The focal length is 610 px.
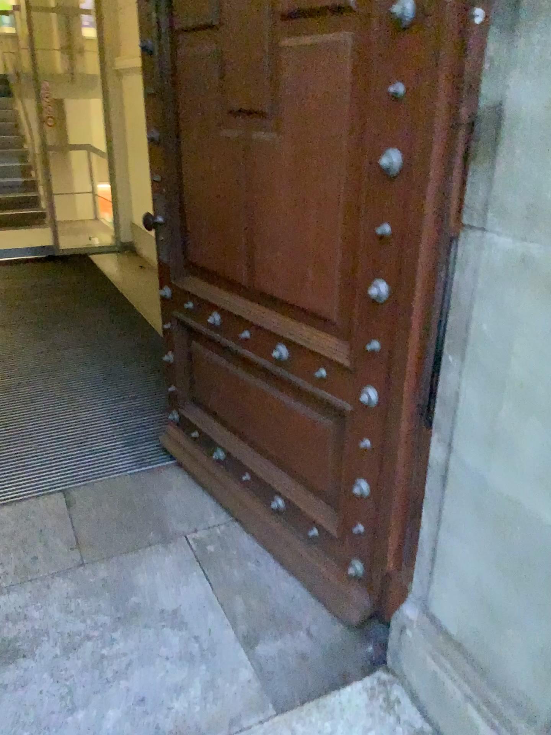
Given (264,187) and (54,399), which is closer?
(264,187)

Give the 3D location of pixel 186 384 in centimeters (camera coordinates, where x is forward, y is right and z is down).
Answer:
(263, -38, 11)

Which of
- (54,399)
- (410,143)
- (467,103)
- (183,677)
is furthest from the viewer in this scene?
(54,399)

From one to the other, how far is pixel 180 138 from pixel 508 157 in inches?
53.8

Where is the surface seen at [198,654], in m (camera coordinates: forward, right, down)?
(1.79, -0.22, 0.87)

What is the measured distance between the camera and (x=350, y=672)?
176 cm

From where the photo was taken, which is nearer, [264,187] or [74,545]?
[264,187]

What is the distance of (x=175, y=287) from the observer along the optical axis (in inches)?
96.2

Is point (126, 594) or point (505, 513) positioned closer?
point (505, 513)

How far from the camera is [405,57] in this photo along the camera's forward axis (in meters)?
1.33

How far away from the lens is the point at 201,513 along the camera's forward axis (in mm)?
2424

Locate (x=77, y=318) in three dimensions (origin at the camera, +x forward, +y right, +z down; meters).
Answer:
(4.53, -1.46, -0.30)

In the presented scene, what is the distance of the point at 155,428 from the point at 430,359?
6.11 feet

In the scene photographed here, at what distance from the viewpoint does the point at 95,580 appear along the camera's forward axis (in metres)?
2.06

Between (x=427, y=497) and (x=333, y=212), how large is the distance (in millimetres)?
780

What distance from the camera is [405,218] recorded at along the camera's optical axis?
55.8 inches

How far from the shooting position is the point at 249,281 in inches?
80.5

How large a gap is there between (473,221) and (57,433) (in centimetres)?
235

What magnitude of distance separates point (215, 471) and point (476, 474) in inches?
53.5

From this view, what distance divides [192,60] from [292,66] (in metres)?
0.55

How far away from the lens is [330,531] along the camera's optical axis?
1.98 meters

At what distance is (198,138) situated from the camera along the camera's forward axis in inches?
82.6

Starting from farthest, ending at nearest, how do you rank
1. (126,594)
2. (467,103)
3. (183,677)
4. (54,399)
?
(54,399), (126,594), (183,677), (467,103)
